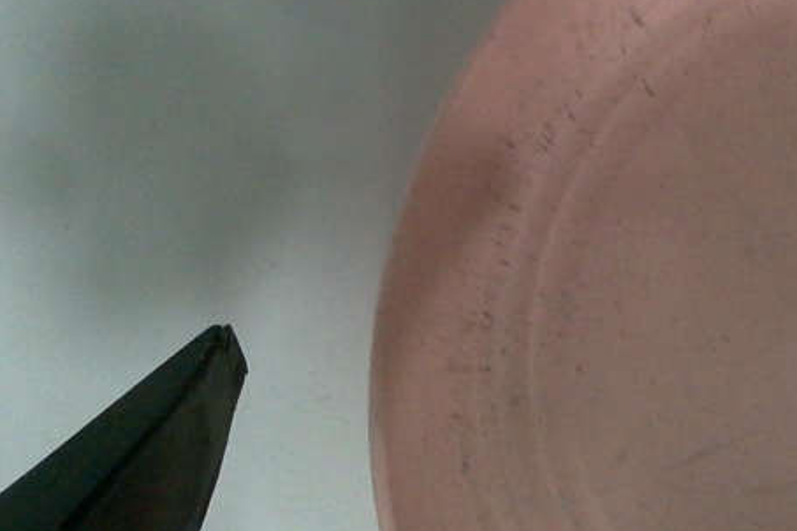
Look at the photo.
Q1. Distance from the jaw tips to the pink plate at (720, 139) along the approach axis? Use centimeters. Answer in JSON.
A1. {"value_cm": 5.6}

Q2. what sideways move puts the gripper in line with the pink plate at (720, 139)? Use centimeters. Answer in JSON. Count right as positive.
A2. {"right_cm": 4.9}

